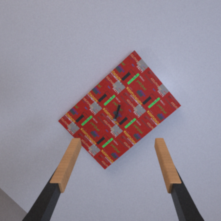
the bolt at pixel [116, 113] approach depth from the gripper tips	0.17 metres
